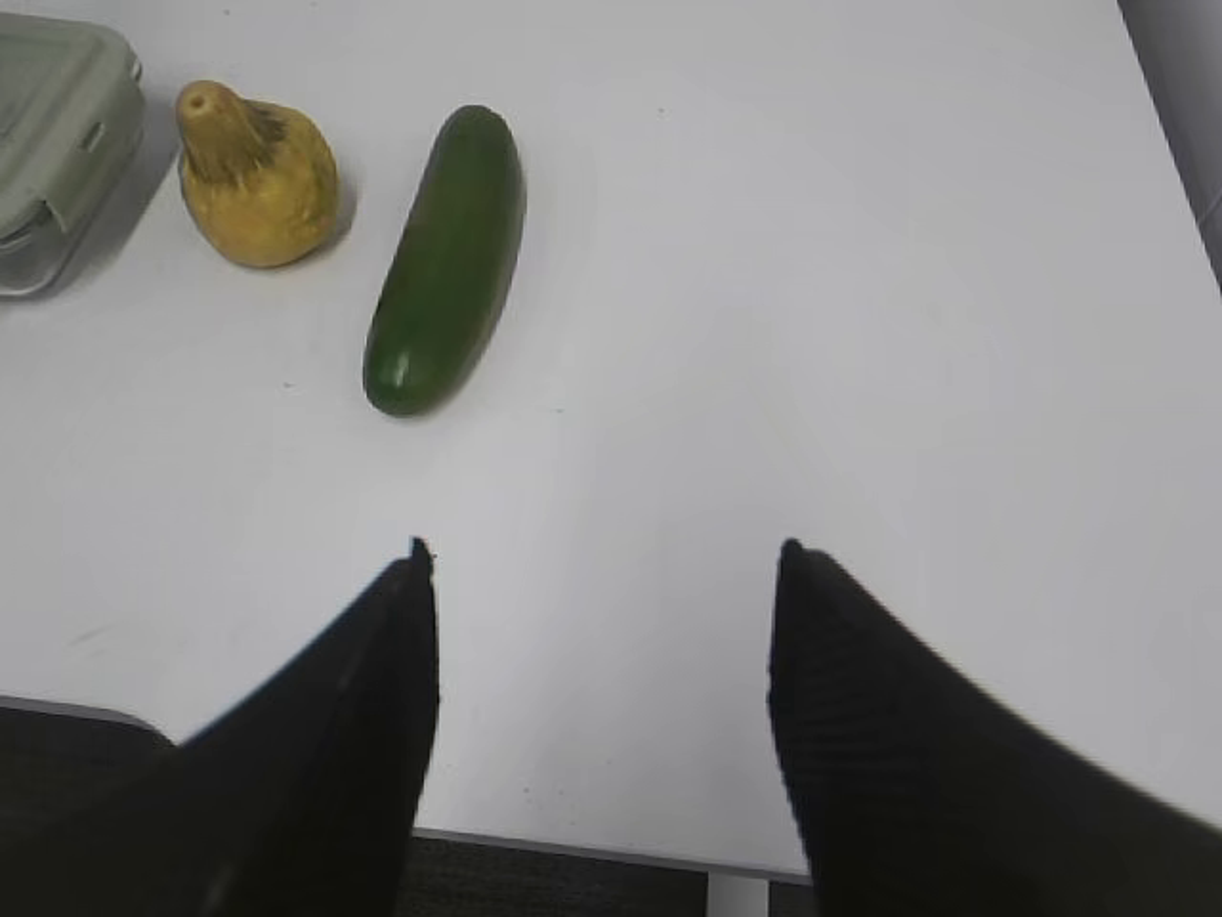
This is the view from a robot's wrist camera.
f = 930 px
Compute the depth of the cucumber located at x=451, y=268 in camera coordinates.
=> The camera is 39.7 cm from the cucumber located at x=451, y=268.
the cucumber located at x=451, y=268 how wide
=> Probably around 5.2 cm.
